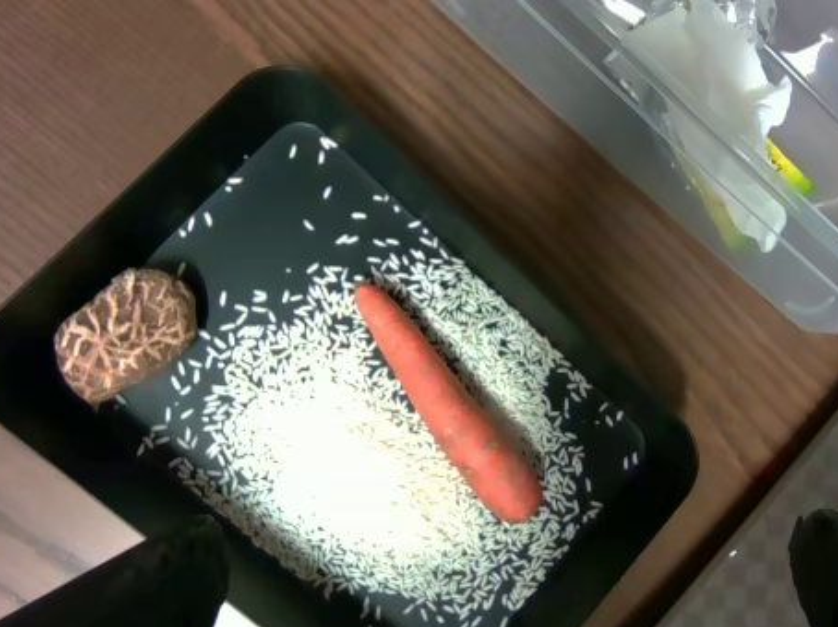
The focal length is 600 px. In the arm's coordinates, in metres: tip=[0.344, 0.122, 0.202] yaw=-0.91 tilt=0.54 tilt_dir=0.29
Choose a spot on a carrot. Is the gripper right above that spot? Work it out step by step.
Carrot: at (484, 458)
Spot straight below the gripper: (421, 420)
Error right in the image ~ 0.028 m
Error up in the image ~ -0.016 m
Image right, in the arm's axes = (cos(yaw), sin(yaw)) = (cos(-0.91), sin(-0.91)) = (0.614, -0.790)
Image up, in the arm's axes = (-sin(yaw), cos(yaw)) = (0.790, 0.614)
Move = error right * image right + error up * image up = 0.028 * (0.614, -0.790) + (-0.016) * (0.790, 0.614) = (0.005, -0.032) m
New position = tip + move = (0.344, 0.122) + (0.005, -0.032) = (0.349, 0.090) m
Distance to move = sqrt(0.005**2 + (-0.032)**2) = 0.032 m
Lined up (within 0.02 m)? 0.032 >= 0.02, so no
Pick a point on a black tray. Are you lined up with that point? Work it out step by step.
Black tray: at (78, 439)
Spot straight below the gripper: (421, 420)
Error right in the image ~ -0.151 m
Error up in the image ~ -0.008 m
Image right, in the arm's axes = (cos(yaw), sin(yaw)) = (cos(-0.91), sin(-0.91)) = (0.614, -0.790)
Image up, in the arm's axes = (-sin(yaw), cos(yaw)) = (0.790, 0.614)
Move = error right * image right + error up * image up = -0.151 * (0.614, -0.790) + (-0.008) * (0.790, 0.614) = (-0.099, 0.114) m
New position = tip + move = (0.344, 0.122) + (-0.099, 0.114) = (0.245, 0.236) m
Distance to move = sqrt((-0.099)**2 + 0.114**2) = 0.151 m
Lined up (within 0.02 m)? 0.151 >= 0.02, so no
